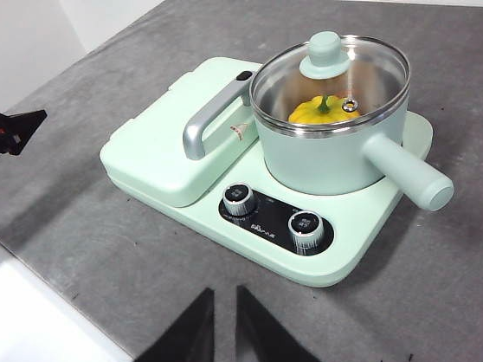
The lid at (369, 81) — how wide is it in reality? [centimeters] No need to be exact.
around 9 cm
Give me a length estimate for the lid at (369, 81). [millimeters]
around 152 mm
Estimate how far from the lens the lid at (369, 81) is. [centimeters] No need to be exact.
around 40 cm
